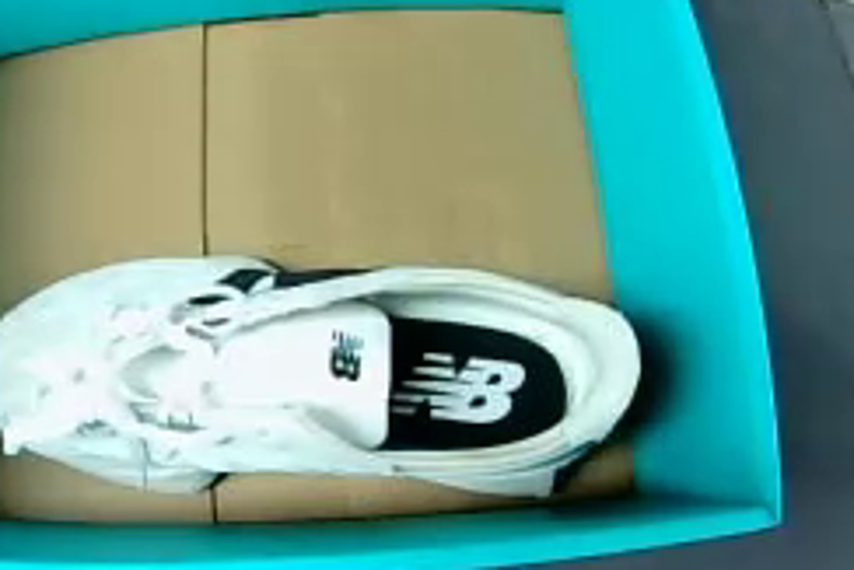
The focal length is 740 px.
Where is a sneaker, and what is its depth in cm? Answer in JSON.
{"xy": [145, 372], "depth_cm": 28.2}
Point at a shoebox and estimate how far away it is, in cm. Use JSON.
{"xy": [316, 54], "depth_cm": 38.4}
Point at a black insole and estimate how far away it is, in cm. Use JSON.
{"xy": [474, 386], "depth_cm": 31.3}
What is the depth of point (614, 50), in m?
0.320
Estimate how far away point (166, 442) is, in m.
0.282
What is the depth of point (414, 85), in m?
0.381
